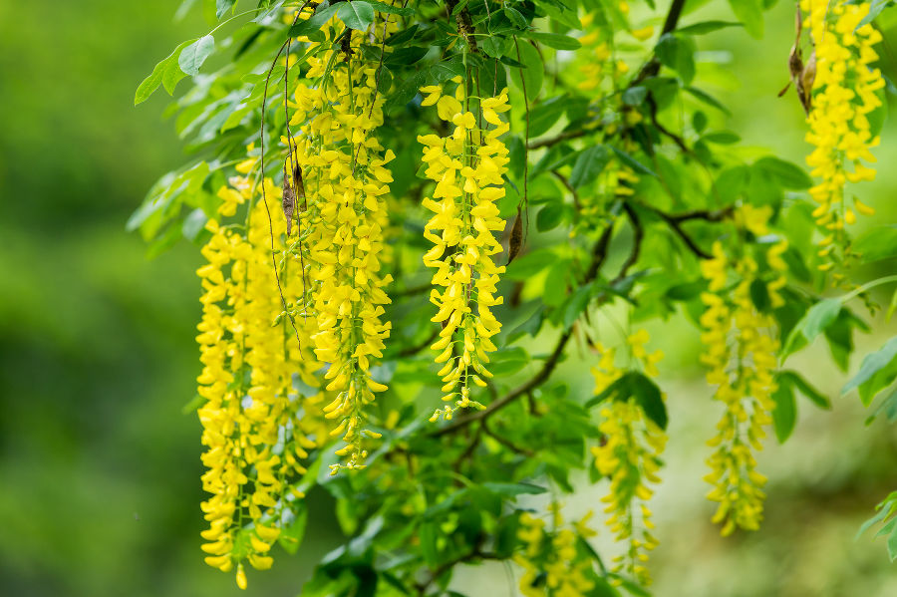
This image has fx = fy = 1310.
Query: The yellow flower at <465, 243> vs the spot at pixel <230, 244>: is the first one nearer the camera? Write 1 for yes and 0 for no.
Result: 1
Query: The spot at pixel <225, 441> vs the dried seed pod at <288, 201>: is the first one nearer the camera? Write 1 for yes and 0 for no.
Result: 0
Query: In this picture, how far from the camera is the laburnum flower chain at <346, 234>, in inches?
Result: Somewhere near 34.5 inches.
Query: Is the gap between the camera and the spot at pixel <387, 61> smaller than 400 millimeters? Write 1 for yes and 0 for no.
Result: 0
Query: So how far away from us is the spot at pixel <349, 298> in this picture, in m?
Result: Close to 0.870 meters.
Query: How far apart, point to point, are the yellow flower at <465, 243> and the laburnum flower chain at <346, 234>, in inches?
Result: About 3.9 inches.
